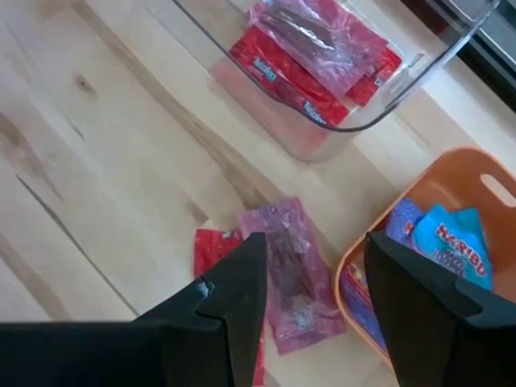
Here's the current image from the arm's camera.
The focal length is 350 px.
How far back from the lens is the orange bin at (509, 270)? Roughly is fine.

10 inches

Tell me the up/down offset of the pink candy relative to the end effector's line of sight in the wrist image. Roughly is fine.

Down: 4 inches

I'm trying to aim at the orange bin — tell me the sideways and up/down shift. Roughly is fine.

Right: 6 inches, then down: 4 inches

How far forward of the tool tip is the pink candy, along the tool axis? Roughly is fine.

5 inches

